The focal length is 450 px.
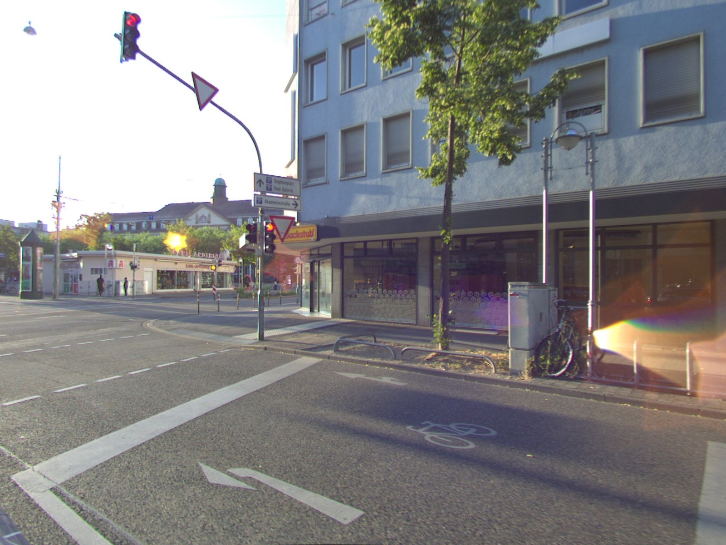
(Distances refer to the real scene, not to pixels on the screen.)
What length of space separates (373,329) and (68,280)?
44212 mm

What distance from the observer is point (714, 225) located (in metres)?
11.9

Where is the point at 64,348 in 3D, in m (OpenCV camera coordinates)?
(-6.80, 1.69, 9.91)

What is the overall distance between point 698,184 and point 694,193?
1778mm

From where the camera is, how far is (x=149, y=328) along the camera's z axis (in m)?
15.3

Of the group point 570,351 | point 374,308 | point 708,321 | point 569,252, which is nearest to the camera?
point 570,351

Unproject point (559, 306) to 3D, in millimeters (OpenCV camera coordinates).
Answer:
(3139, 524, 7495)

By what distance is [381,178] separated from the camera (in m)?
15.1

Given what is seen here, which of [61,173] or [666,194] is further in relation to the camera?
[61,173]

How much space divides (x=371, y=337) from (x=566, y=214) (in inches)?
221

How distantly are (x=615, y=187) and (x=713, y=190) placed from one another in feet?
5.80

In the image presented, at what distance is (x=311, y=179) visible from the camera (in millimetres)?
17249

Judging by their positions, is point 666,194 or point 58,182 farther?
point 58,182

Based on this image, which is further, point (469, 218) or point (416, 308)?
point (416, 308)

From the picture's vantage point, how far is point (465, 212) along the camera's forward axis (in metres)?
13.3

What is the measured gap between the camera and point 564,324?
754cm

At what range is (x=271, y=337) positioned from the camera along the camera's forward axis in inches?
490

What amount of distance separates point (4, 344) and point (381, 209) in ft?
36.2

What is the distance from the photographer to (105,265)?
1483 inches

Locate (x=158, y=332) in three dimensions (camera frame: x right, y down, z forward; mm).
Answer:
(-6579, 1868, 14173)

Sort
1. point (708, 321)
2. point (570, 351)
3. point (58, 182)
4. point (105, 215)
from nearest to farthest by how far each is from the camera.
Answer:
point (570, 351) < point (708, 321) < point (58, 182) < point (105, 215)

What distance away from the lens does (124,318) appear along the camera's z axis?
18.7m

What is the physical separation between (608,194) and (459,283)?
27.2 ft
